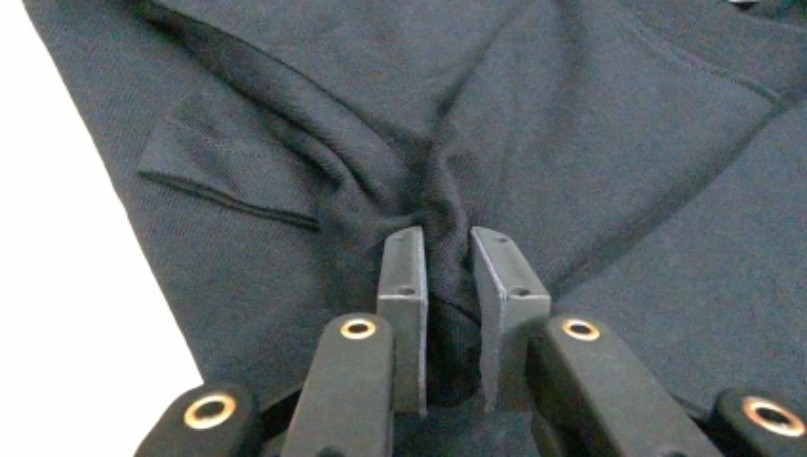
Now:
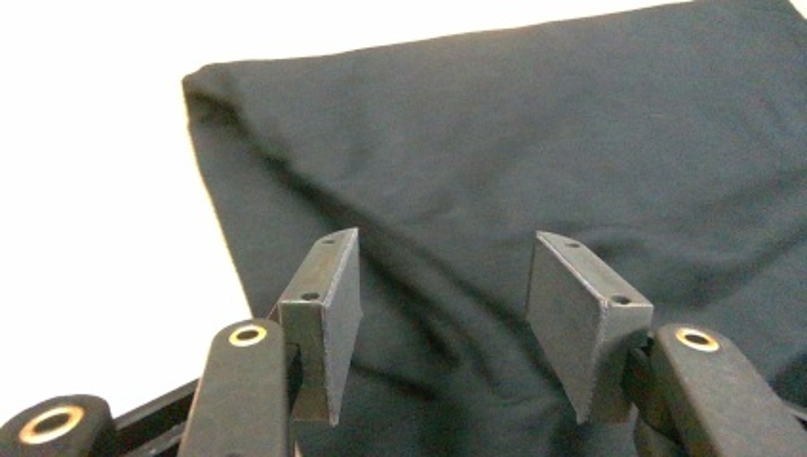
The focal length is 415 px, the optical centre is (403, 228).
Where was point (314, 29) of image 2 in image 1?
out of view
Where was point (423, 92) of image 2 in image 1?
out of view
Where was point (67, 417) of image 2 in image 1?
on the gripper
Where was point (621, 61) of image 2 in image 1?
out of view
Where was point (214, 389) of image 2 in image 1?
on the gripper
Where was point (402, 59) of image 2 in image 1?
out of view
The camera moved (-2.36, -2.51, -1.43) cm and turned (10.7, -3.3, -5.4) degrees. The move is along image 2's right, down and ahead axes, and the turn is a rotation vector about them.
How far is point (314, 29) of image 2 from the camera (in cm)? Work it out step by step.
In image 1: out of view, so can't triangulate
Estimated depth ≈ 25.6 cm
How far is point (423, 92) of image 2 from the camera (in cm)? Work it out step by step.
In image 1: out of view, so can't triangulate
Estimated depth ≈ 22.6 cm
